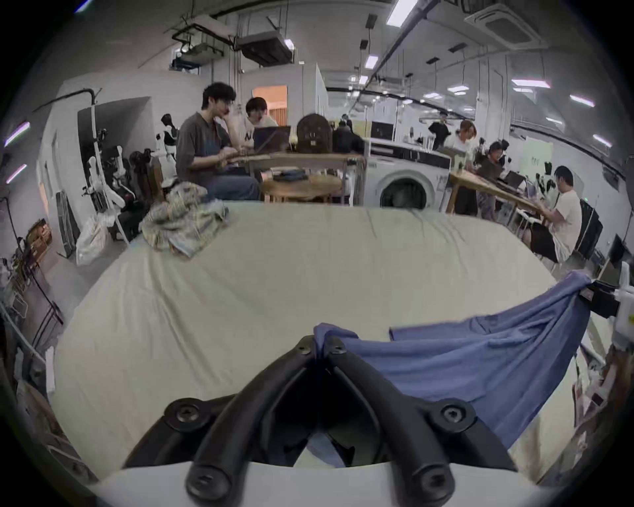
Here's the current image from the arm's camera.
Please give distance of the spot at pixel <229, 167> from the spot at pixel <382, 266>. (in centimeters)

Just about 129.9 cm.

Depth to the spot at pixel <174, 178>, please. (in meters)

Looks like 2.557 m.

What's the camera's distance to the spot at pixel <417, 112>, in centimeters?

Around 522.2 cm.

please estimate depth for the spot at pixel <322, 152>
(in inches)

The depth is 42.7 in.

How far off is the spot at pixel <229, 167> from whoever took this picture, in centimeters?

About 121.1 cm.

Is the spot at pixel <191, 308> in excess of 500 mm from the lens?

No

